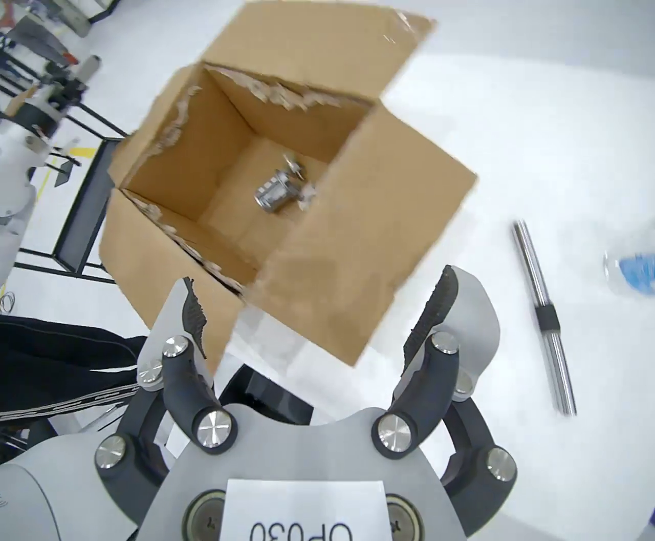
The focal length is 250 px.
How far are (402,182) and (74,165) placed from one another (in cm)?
297.4

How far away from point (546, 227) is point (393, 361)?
26.5 cm

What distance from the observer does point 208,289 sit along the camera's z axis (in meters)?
0.261

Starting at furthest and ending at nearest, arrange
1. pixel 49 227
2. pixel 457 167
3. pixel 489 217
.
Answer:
pixel 49 227, pixel 489 217, pixel 457 167

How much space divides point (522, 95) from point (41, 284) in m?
3.062

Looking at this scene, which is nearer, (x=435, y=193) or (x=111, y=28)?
(x=435, y=193)

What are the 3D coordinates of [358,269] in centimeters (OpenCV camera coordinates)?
(4.0, 0.6, 23.2)

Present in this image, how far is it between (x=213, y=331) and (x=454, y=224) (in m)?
0.338

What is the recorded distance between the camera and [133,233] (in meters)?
0.329

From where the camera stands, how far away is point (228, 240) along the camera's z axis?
0.457 meters

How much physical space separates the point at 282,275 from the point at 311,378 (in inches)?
8.03

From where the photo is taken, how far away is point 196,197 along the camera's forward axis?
1.504 feet

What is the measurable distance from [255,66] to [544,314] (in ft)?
1.536

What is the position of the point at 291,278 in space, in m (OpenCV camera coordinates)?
(-0.023, 0.015, 0.232)

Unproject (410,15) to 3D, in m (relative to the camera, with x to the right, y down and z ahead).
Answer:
(0.102, -0.262, 0.236)

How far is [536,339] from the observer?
0.272 meters

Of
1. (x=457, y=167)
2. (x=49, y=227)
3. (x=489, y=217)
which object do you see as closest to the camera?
(x=457, y=167)

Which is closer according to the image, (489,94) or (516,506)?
(516,506)

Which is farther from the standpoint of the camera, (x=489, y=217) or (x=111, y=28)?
(x=111, y=28)

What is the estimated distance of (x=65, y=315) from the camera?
1.694 m

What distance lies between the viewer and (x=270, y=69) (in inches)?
11.59

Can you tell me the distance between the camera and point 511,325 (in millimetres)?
286

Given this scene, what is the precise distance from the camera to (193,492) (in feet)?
0.160
